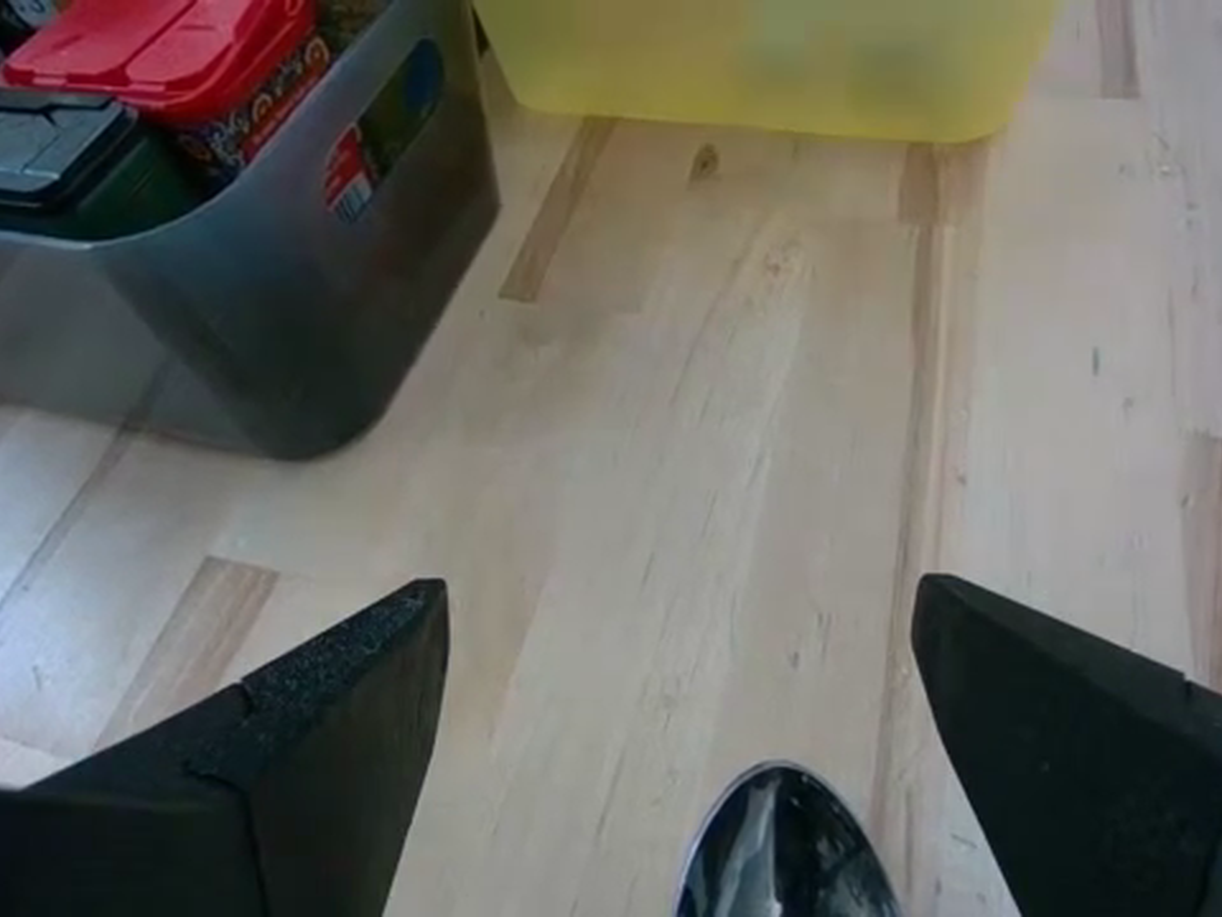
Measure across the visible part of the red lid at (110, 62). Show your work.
Actual span: about 6.2 cm
Opposite edges: (6, 62), (278, 62)
Span in the image = 278 - 6 = 272 px
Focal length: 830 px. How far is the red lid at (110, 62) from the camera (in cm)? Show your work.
Distance from the camera = focal length * actual span / span in the image = 830 * 6.2 / 272 = 18.9 cm
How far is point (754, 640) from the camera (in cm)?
17.2
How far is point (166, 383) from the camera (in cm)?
20.0
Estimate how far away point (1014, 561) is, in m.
0.17
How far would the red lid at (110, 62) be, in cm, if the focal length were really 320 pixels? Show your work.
Distance from the camera = focal length * actual span / span in the image = 320 * 6.2 / 272 = 7.3 cm
